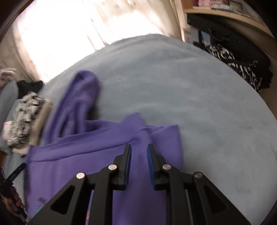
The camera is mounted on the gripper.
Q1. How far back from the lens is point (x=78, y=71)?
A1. 13.9 inches

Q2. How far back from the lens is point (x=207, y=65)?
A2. 11.2 inches

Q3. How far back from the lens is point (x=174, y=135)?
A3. 6.4 inches

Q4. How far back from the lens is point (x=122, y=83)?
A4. 12.8 inches

